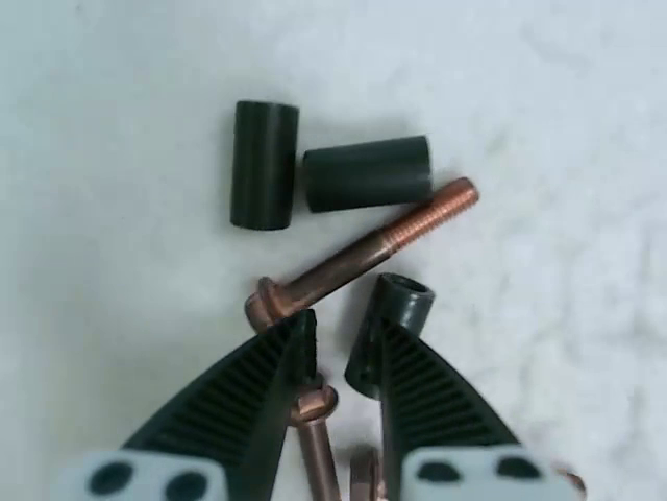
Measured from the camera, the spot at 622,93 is 12.8 cm away.
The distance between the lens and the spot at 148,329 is 15.9 cm.
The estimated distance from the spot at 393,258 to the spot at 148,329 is 8.6 cm.
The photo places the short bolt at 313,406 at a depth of 14.5 cm.
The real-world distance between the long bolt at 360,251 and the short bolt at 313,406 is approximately 5.1 cm.
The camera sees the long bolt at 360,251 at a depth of 13.8 cm.
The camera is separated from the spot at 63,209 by 15.1 cm.
